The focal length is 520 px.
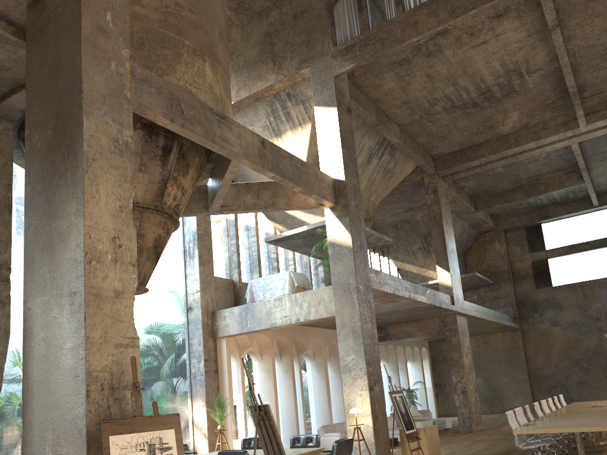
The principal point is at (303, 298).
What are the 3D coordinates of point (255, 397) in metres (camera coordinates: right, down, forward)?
(-0.58, 1.19, 6.22)

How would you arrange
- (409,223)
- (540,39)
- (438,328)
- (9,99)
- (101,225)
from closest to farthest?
(101,225) < (9,99) < (540,39) < (438,328) < (409,223)

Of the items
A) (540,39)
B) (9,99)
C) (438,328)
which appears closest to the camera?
(9,99)

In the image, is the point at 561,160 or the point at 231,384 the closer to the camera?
the point at 231,384

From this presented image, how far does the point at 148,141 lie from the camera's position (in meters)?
8.35

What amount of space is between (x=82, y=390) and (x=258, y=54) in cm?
1125

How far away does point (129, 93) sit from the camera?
5.91 m

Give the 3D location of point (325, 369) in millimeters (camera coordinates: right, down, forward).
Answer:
(730, 2432, 17567)

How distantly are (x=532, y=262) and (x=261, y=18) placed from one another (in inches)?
692

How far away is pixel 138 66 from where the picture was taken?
23.9ft

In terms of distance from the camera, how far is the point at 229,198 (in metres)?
11.4

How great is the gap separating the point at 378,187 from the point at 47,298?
13551mm

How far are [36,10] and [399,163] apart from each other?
13.1 m

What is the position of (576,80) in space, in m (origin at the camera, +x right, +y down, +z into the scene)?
(7.43, -5.92, 14.17)

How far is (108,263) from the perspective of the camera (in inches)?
206

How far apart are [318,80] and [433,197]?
289 inches

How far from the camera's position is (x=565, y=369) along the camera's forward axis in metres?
23.7

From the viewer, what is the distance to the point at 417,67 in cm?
1295

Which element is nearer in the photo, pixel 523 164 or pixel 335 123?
pixel 335 123

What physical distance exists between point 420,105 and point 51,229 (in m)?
12.0

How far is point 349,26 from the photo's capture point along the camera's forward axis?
12.3m

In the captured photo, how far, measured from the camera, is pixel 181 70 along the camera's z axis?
8.22 m
